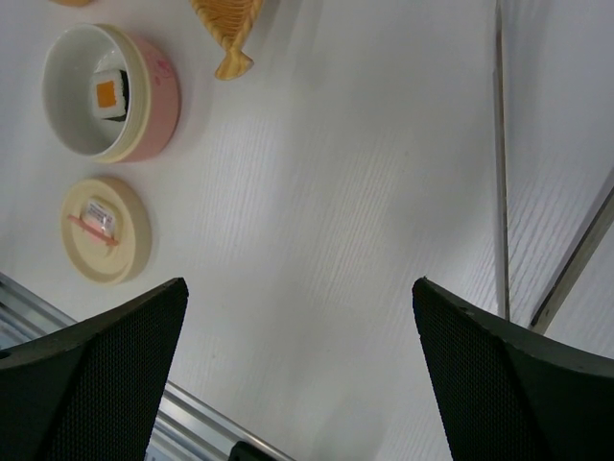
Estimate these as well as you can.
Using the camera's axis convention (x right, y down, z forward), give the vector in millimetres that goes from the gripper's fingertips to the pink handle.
[-234, -34, 230]
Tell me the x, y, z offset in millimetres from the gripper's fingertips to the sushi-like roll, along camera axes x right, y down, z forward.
[-170, -146, 179]
